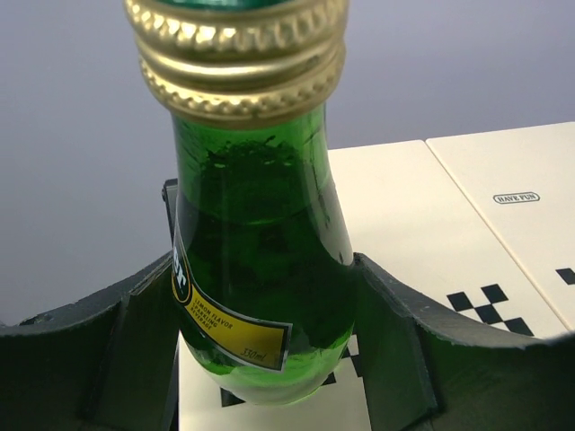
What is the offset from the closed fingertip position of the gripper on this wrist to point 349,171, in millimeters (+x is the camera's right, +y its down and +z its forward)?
(60, -58, 155)

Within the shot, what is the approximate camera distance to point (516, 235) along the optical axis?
0.259m

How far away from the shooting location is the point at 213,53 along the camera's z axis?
6.6 cm

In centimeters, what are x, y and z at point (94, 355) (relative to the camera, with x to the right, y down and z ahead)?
(-4.0, 2.9, 7.4)

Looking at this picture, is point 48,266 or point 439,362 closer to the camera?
point 439,362

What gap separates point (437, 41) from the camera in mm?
381

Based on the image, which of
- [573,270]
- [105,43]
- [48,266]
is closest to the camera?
[573,270]

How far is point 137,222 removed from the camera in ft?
1.635

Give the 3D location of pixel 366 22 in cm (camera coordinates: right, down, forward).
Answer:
(8.1, -19.8, 35.4)

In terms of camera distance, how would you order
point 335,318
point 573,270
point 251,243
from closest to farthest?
1. point 251,243
2. point 335,318
3. point 573,270

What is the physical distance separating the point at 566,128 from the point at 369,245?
268 mm

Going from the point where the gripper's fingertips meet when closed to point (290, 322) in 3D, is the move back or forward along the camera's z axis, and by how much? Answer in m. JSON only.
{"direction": "back", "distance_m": 0.042}

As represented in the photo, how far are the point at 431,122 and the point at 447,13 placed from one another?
0.132m

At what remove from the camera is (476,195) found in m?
0.287

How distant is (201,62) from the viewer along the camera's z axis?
0.068m

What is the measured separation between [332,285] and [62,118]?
15.31 inches

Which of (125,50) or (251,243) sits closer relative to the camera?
(251,243)

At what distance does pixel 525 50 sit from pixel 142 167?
476 mm

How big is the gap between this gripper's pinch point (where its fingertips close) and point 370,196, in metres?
0.158

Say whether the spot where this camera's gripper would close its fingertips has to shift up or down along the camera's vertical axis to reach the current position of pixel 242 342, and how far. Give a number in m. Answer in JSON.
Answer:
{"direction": "down", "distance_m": 0.021}

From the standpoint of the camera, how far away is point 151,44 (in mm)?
69

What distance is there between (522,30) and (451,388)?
0.466 metres

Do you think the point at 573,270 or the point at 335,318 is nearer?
the point at 335,318

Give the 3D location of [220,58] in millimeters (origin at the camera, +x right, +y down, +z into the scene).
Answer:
(-13, -30, 67)

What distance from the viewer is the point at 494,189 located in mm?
292

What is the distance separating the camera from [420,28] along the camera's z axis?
1.207 feet

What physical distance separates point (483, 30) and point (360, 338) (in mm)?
400
